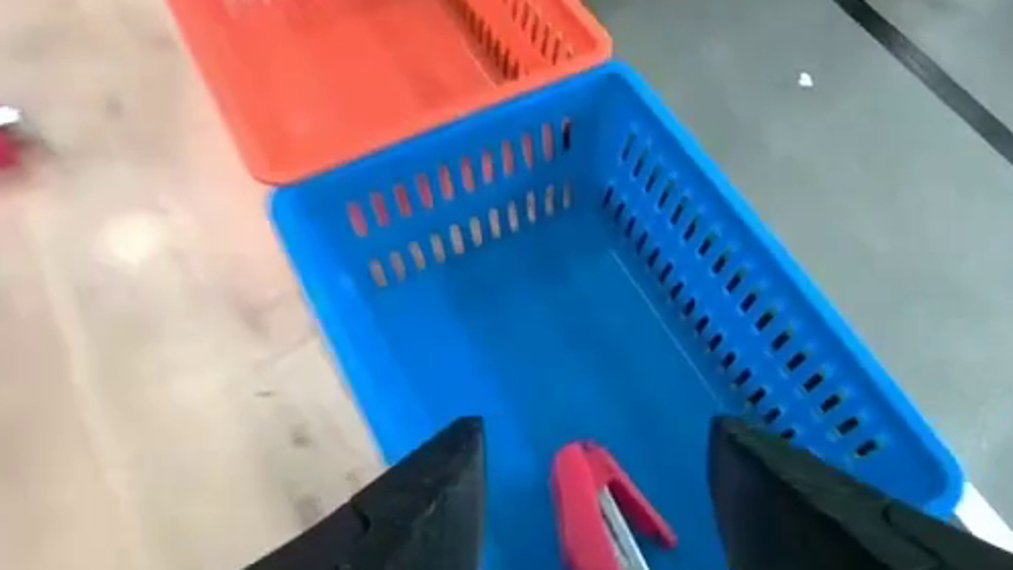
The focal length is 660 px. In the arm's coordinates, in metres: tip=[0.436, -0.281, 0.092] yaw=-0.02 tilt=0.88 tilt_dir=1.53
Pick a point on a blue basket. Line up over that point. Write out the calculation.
Blue basket: at (775, 387)
Where the gripper would land: (576, 541)
Error right in the image ≈ 0.057 m
Error up in the image ≈ 0.042 m
Image right, in the arm's axes = (cos(yaw), sin(yaw)) = (cos(-0.02), sin(-0.02)) = (1.000, -0.020)
Image up, in the arm's axes = (-sin(yaw), cos(yaw)) = (0.020, 1.000)
Move = error right × image right + error up × image up = 0.057 × (1.000, -0.020) + 0.042 × (0.020, 1.000) = (0.058, 0.041) m
New position = tip + move = (0.436, -0.281) + (0.058, 0.041) = (0.494, -0.240) m
Distance to move = √(0.058² + 0.041²) = 0.071 m
Lined up already (within 0.02 m)? 0.071 ≥ 0.02, so no
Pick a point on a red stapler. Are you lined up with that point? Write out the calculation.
Red stapler: at (597, 515)
Where the gripper would land: (576, 541)
Error right in the image ≈ 0.005 m
Error up in the image ≈ 0.006 m
Image right, in the arm's axes = (cos(yaw), sin(yaw)) = (cos(-0.02), sin(-0.02)) = (1.000, -0.020)
Image up, in the arm's axes = (-sin(yaw), cos(yaw)) = (0.020, 1.000)
Move = error right × image right + error up × image up = 0.005 × (1.000, -0.020) + 0.006 × (0.020, 1.000) = (0.005, 0.006) m
New position = tip + move = (0.436, -0.281) + (0.005, 0.006) = (0.441, -0.275) m
Distance to move = √(0.005² + 0.006²) = 0.008 m
Lined up (within 0.02 m)? 0.008 < 0.02, so yes
